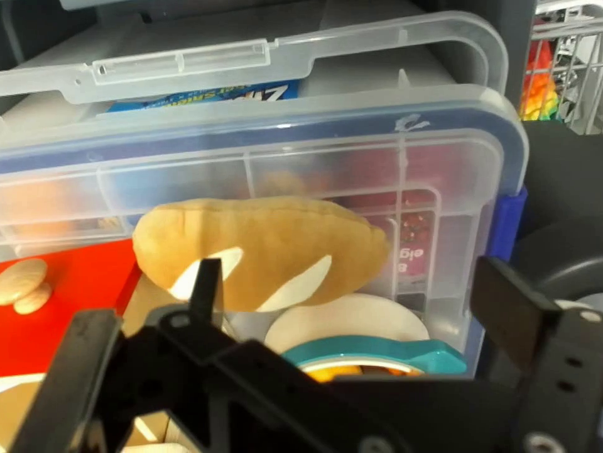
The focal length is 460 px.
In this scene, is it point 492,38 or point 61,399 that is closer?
point 61,399

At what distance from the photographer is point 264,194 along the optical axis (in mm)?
269

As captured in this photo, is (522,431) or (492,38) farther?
(492,38)

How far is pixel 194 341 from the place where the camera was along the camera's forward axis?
0.343ft

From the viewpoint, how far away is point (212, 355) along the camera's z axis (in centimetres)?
9.5

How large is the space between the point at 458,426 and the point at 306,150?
184 millimetres

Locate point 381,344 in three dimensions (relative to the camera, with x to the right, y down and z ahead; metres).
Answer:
(0.052, 0.077, 0.305)

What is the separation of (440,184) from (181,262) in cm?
14.7

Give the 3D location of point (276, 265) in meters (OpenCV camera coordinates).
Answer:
(-0.013, 0.020, 0.237)

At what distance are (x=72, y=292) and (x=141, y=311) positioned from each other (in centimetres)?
4.0

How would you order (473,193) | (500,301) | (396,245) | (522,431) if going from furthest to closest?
1. (396,245)
2. (473,193)
3. (500,301)
4. (522,431)

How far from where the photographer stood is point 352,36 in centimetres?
27.0

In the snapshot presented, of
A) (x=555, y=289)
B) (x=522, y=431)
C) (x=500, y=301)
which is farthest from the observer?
(x=555, y=289)

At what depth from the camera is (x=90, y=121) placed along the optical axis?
0.877 feet

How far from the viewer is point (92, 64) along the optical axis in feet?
0.97

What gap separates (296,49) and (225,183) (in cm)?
9.2

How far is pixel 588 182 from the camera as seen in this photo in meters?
0.46

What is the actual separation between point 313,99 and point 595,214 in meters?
0.29

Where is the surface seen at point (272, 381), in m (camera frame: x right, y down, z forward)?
(-0.006, 0.029, 0.086)

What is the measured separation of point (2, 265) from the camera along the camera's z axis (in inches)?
11.82

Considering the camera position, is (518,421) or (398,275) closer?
(518,421)

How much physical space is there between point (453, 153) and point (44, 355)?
0.23 meters

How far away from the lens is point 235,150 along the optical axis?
0.25 m
